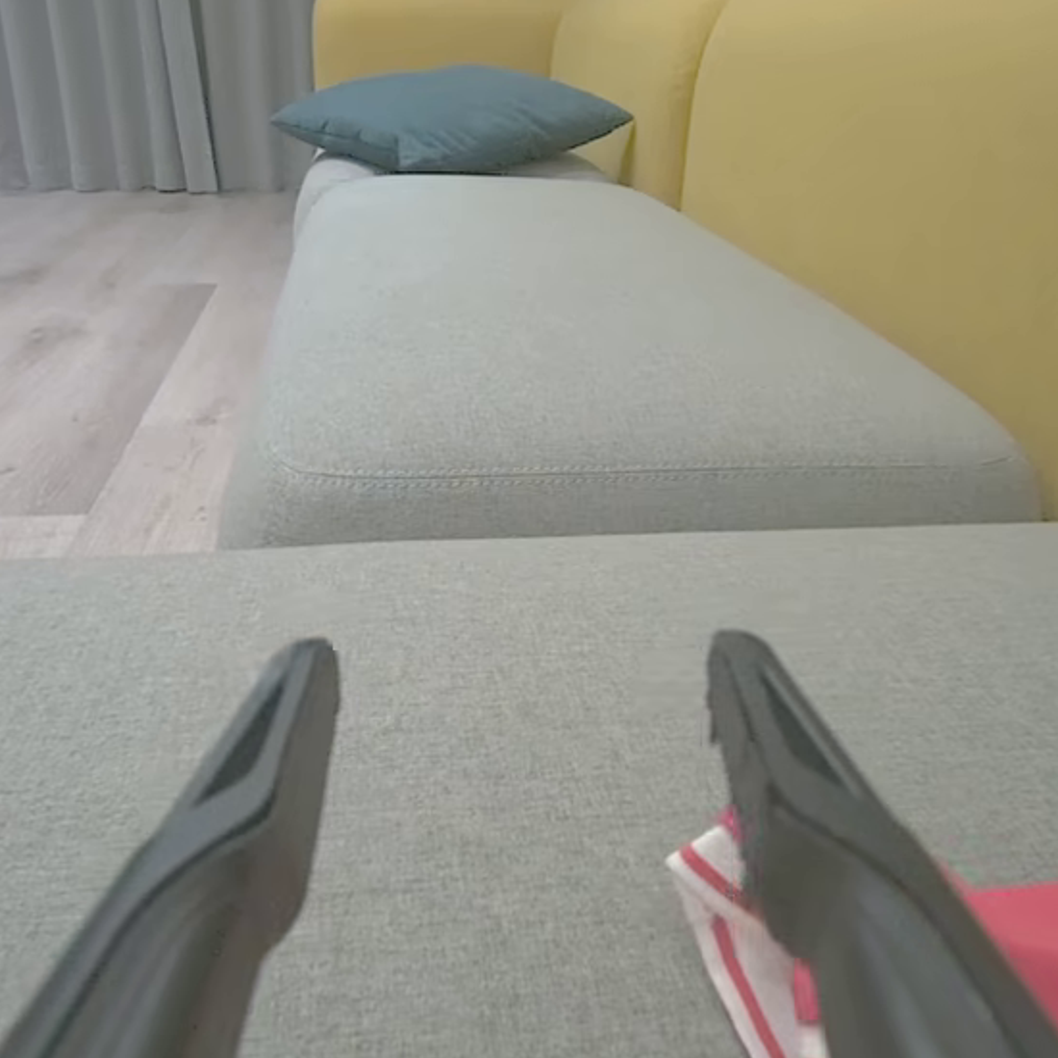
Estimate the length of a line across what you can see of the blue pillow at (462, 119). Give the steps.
Physical span ~ 65.0 cm
Opposite edges: (274, 119), (628, 119)
Span in pixels = 628 - 274 = 354 px
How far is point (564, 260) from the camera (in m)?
0.94
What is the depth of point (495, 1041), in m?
0.20
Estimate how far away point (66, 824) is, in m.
0.26
